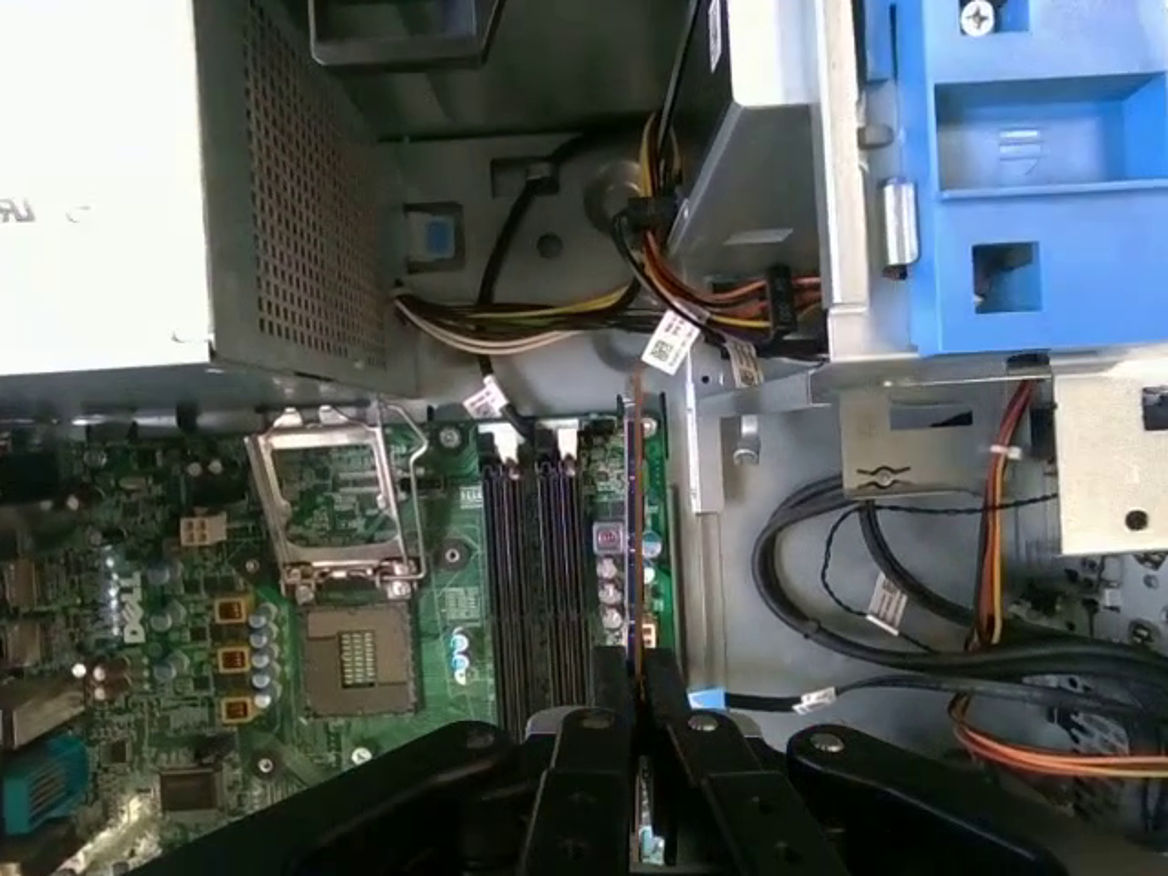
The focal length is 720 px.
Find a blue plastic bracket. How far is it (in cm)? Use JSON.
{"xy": [1041, 165], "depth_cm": 11.6}
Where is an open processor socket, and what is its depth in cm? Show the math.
Location: (356, 659)
Opposite edges: (356, 606), (360, 713)
Apparent size = sqrt((360 - 356)**2 + (713 - 606)**2) = 107 px
Actual size ~ 4.0 cm
Distance from the camera = focal length * actual size / apparent size = 720 * 4.0 / 107 = 26.9 cm
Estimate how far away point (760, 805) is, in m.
0.088
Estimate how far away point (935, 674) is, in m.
0.252
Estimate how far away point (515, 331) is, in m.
0.264
